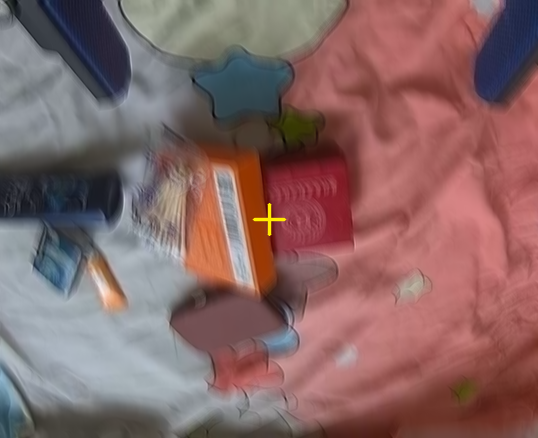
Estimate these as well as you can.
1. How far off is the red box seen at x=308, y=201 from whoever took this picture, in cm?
Approximately 28.8cm.
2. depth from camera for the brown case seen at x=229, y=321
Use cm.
Approximately 35.8cm.
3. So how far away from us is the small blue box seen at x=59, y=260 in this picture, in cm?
Approximately 33.2cm.
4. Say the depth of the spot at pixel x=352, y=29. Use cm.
Approximately 26.7cm.
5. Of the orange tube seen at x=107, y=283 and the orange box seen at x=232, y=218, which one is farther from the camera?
The orange tube.
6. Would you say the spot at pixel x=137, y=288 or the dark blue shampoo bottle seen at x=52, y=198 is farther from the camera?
The spot at pixel x=137, y=288.
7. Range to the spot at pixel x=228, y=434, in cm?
Approximately 46.7cm.
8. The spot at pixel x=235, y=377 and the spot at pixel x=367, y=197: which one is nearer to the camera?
The spot at pixel x=367, y=197.
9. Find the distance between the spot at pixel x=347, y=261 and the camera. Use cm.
Approximately 34.8cm.
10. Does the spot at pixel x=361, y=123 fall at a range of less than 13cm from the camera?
No.
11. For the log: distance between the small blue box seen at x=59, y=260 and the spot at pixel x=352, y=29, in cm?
Approximately 30.0cm.
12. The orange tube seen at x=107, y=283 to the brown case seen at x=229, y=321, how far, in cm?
Approximately 11.9cm.
